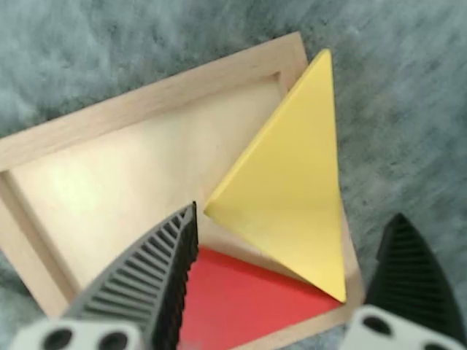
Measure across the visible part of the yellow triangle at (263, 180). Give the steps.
True span ≈ 3.7 cm
Edge pixels: (220, 183), (338, 175)
Span in pixels = √((338 - 220)² + (183 - 175)²) = 118 px
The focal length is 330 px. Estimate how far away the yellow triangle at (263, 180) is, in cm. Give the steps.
Depth = focal length · true span / span in pixels = 330 · 3.7 / 118 = 10.3 cm
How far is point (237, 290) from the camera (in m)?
0.118
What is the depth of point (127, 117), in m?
0.097
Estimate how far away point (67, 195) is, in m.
0.108
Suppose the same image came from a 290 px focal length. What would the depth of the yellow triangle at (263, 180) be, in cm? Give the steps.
Depth = focal length · true span / span in pixels = 290 · 3.7 / 118 = 9.1 cm
